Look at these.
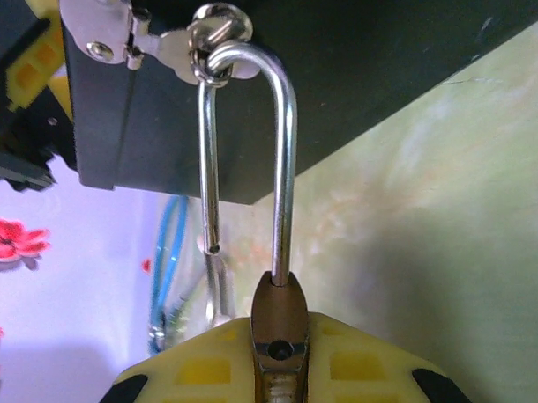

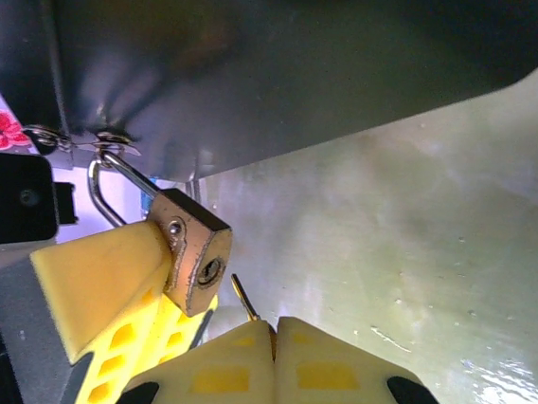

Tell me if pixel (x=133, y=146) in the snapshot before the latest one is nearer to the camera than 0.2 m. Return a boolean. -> True
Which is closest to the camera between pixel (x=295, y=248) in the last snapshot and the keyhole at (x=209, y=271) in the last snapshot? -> The keyhole at (x=209, y=271) in the last snapshot.
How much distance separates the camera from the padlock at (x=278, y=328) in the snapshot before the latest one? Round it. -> 0.07 m.
